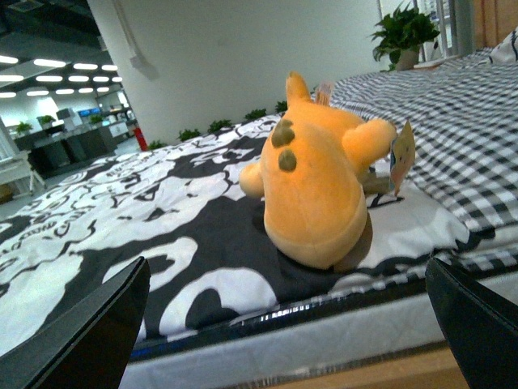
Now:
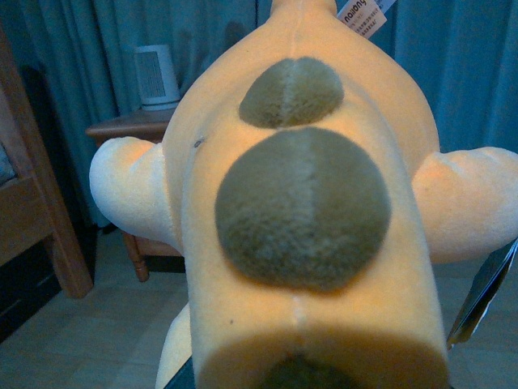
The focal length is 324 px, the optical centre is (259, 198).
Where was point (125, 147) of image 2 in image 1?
moved
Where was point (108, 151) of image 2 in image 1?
moved
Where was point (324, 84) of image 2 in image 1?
moved
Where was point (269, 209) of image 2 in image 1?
moved
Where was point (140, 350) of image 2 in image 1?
out of view
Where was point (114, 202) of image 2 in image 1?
moved
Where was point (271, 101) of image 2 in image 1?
moved
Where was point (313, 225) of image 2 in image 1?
moved
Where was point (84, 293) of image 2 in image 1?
out of view
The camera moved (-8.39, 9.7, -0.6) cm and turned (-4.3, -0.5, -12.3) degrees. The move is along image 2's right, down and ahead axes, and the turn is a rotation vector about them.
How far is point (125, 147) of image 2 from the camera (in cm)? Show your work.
Same point in image 1: it moved, so can't triangulate
Estimated depth ≈ 12.5 cm
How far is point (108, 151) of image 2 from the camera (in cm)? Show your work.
Same point in image 1: it moved, so can't triangulate
Estimated depth ≈ 12.4 cm
